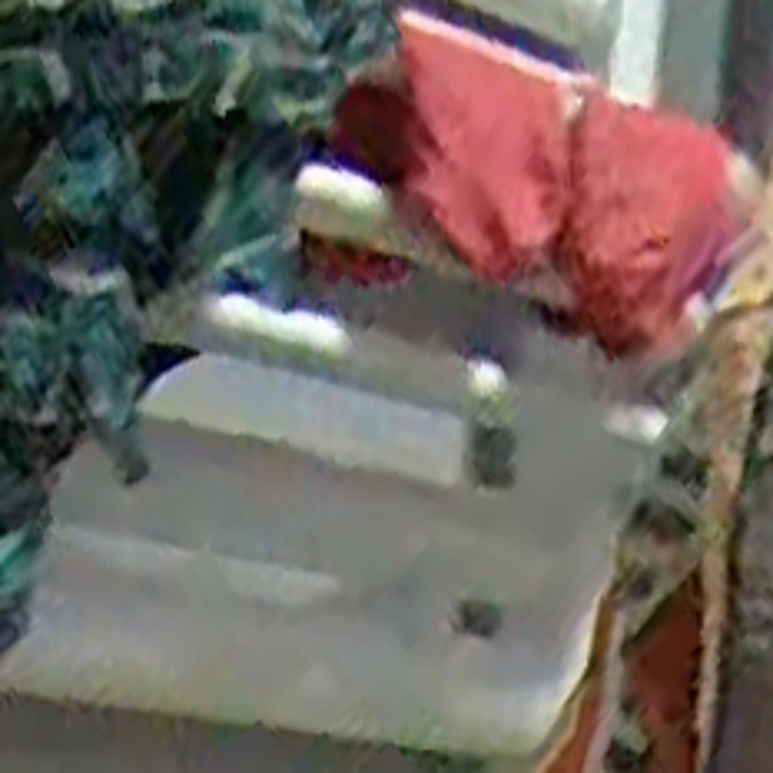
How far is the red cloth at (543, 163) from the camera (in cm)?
78.1
